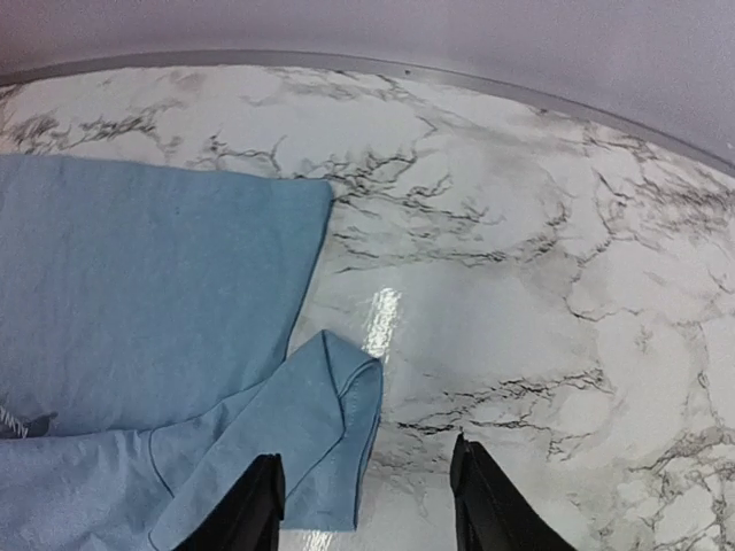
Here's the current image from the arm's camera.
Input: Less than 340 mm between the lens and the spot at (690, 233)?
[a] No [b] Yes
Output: b
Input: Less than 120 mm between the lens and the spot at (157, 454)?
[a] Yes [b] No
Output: b
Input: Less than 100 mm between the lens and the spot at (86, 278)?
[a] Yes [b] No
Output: b
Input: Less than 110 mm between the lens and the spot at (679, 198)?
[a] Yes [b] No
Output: b
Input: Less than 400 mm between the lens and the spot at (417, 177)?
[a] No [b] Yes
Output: b
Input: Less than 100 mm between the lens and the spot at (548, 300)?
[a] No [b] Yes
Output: a
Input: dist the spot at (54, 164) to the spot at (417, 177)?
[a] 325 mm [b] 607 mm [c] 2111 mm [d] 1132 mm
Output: a
